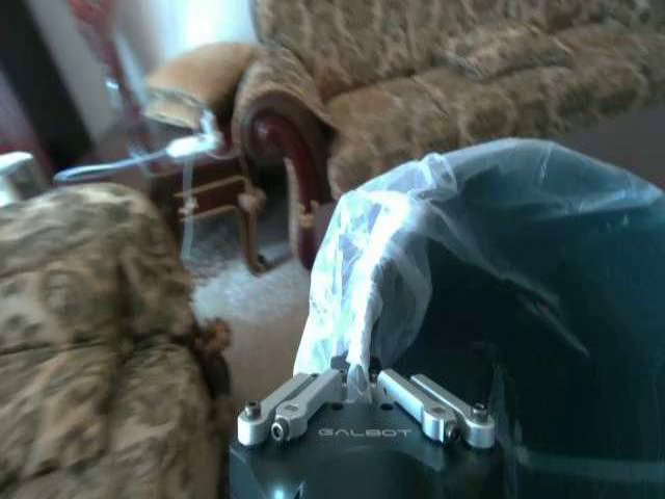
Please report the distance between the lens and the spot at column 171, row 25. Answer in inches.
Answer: Approximately 73.1 inches
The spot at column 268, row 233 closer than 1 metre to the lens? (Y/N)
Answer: N
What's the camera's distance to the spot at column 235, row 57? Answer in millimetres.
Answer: Approximately 1619 millimetres
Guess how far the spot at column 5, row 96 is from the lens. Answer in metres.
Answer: Approximately 1.505 metres
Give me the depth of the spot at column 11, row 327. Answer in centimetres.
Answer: Approximately 70.2 centimetres
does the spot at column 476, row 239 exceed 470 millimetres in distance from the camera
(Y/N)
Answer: N
